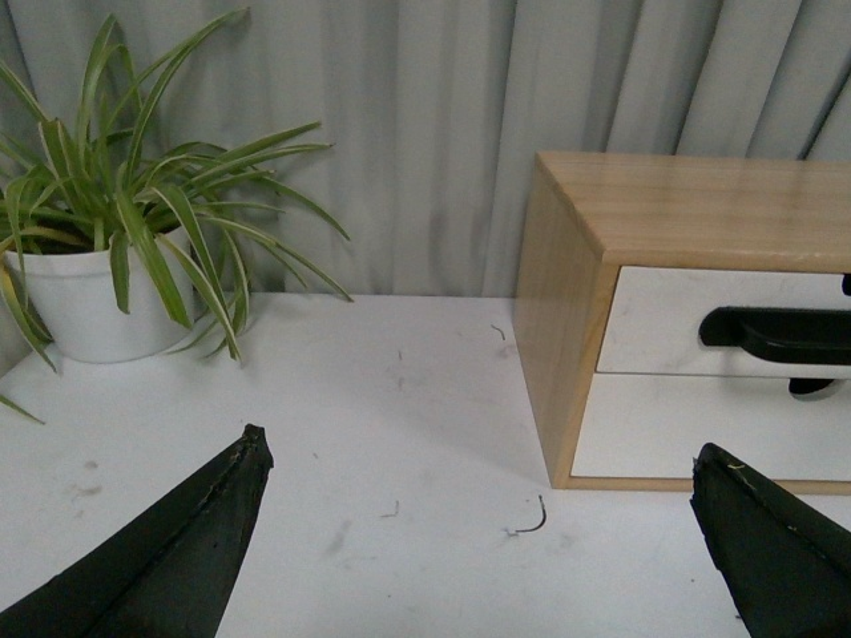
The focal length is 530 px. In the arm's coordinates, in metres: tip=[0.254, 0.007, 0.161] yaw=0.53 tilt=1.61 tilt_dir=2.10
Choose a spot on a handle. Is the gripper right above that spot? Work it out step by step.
Handle: pixel (785, 335)
Spot straight below the gripper: below the image
Error right in the image ≈ 0.216 m
Error up in the image ≈ 0.204 m
Image right, in the arm's axes = (cos(yaw), sin(yaw)) = (cos(0.53), sin(0.53)) = (0.863, 0.506)
Image up, in the arm's axes = (-sin(yaw), cos(yaw)) = (-0.506, 0.863)
Move = error right × image right + error up × image up = 0.216 × (0.863, 0.506) + 0.204 × (-0.506, 0.863) = (0.083, 0.285) m
New position = tip + move = (0.254, 0.007) + (0.083, 0.285) = (0.337, 0.292) m
Distance to move = √(0.083² + 0.285²) = 0.297 m
Lined up (within 0.02 m)? 0.297 ≥ 0.02, so no
